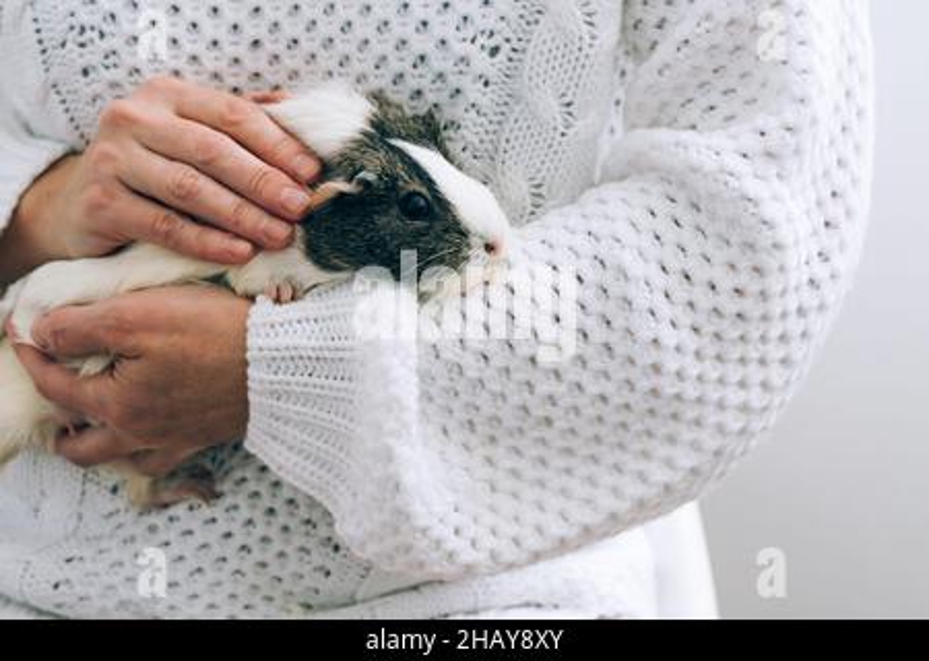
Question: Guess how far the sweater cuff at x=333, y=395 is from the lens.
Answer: 706 mm

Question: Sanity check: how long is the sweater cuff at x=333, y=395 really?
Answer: 110 mm

